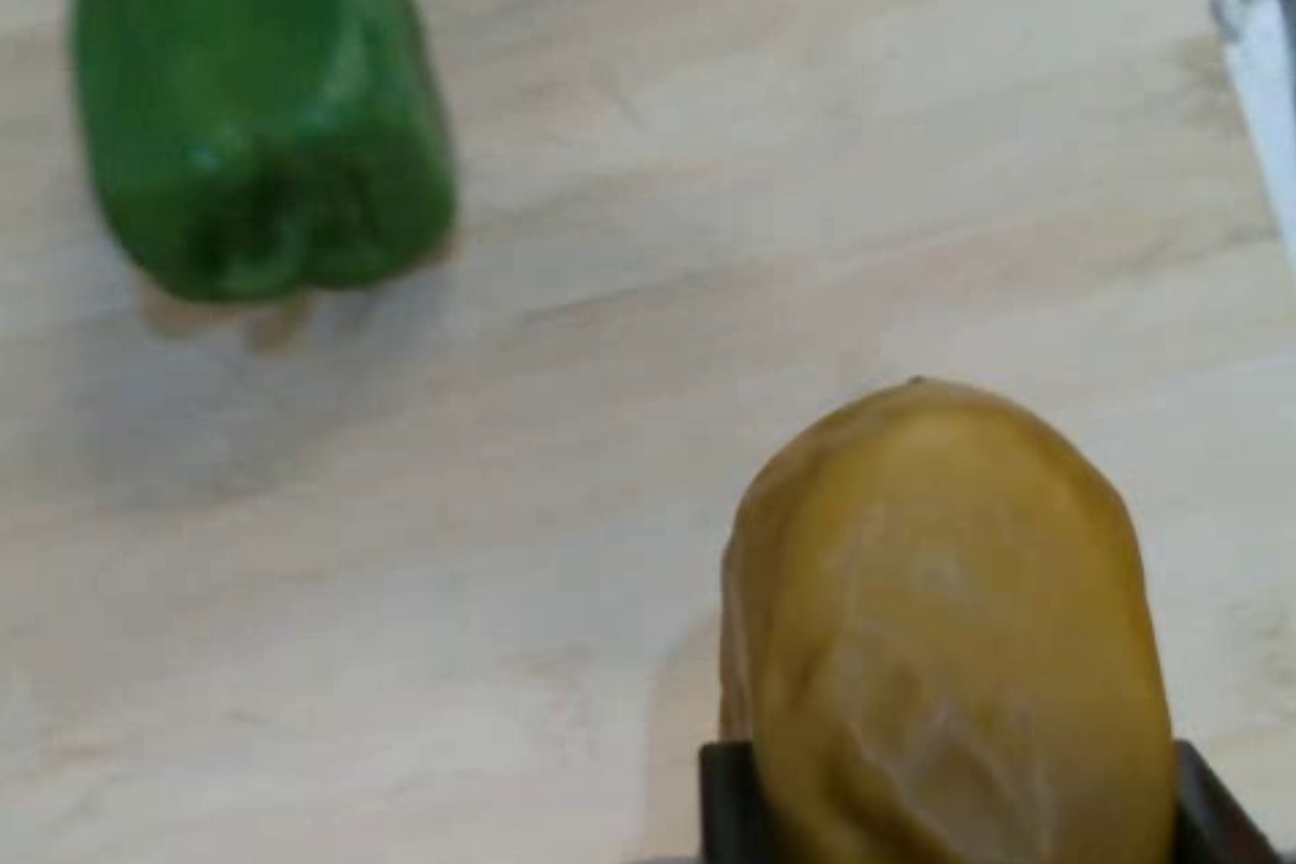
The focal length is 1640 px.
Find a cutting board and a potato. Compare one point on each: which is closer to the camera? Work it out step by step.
Cutting board: pixel (588, 495), depth ≈ 34.6 cm
Potato: pixel (949, 710), depth ≈ 15.9 cm
Depths: 15.9 < 34.6
Closer: potato
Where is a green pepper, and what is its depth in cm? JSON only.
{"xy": [259, 91], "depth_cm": 29.5}
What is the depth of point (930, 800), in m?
0.155
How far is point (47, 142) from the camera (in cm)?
37.9
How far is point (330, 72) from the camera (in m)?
0.296
